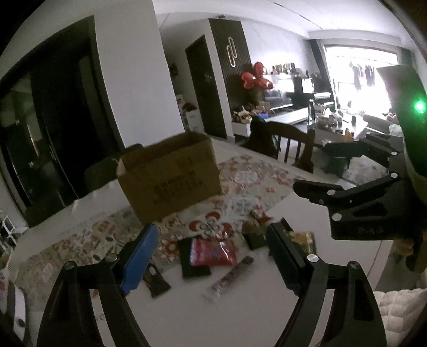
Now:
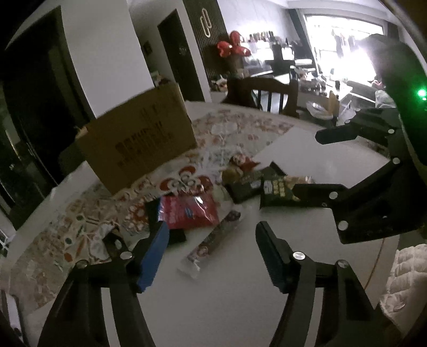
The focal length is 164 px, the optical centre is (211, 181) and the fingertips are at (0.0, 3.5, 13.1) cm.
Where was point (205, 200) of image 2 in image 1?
[227, 245]
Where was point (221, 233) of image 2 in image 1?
[238, 271]
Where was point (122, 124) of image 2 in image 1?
[161, 170]
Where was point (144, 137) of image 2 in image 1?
[178, 183]
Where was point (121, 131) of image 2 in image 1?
[159, 176]
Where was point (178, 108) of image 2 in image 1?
[210, 161]
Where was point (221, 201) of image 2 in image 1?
[240, 247]
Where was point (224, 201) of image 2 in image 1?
[242, 247]
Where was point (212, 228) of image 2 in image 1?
[232, 267]
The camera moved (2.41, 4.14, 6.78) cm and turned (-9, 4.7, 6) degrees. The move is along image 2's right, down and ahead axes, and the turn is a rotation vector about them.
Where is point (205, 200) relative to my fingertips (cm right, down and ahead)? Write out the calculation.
Match in image 1: (227, 245)
Lens distortion: too large to triangulate
Depth by eye ≈ 22.6 cm
Right of the camera = (x − centre x) × depth / focal length = (205 − 211) × 22.6 / 164 = -0.8 cm
Down from the camera = (y − centre y) × depth / focal length = (200 − 181) × 22.6 / 164 = 2.6 cm
Offset = (right, down, depth) − fingertips = (-0.8, 2.6, 22.6) − (0.0, 3.5, 13.1) = (-0.8, -0.9, 9.5) cm
Between the fingers? no
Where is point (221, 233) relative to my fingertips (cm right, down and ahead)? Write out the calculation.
Match in image 1: (238, 271)
Lens distortion: too large to triangulate
Depth by eye ≈ 18.1 cm
Right of the camera ≈ 1.1 cm
Down from the camera ≈ 5.9 cm
Offset = (right, down, depth) − fingertips = (1.1, 5.9, 18.1) − (0.0, 3.5, 13.1) = (1.1, 2.4, 5.0) cm
Between the fingers? no
